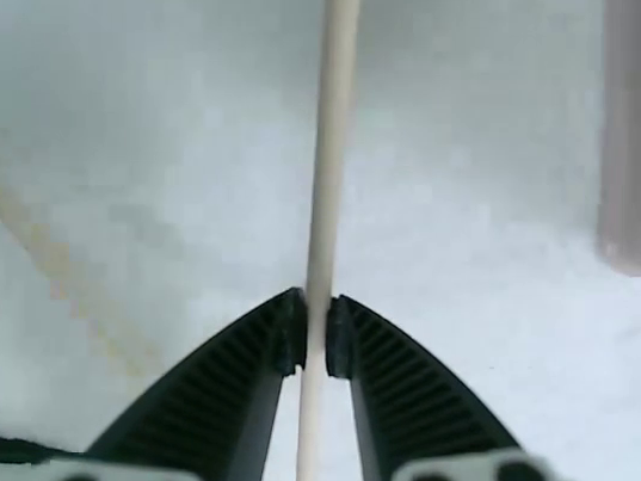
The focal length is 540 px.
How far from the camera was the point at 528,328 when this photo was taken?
0.688ft

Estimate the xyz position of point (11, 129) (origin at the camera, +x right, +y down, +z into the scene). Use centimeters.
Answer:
(-9.4, -3.4, 16.7)

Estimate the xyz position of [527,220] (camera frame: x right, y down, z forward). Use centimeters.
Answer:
(7.5, -0.7, 19.6)

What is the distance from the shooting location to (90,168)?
6.81 inches

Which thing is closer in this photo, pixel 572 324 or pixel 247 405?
pixel 247 405

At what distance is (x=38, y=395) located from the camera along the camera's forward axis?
7.61 inches

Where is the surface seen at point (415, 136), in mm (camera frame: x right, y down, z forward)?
(32, -35, 182)

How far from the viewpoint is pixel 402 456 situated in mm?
86

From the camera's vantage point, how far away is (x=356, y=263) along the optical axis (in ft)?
0.635

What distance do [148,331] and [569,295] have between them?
15.7cm

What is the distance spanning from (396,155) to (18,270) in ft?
0.427

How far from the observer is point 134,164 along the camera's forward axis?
0.174m

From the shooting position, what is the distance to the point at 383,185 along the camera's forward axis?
0.610 ft

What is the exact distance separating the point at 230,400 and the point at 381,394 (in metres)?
0.027

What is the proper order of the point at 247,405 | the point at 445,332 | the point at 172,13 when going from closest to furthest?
the point at 247,405 → the point at 172,13 → the point at 445,332

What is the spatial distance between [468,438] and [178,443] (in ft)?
0.152

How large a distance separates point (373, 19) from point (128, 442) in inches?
5.45

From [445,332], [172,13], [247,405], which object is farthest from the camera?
[445,332]

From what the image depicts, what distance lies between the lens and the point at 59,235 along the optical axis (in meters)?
0.178

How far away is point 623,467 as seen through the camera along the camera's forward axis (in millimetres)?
237

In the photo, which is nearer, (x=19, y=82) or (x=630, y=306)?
(x=19, y=82)

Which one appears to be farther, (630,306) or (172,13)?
(630,306)

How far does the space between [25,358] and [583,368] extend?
209 millimetres
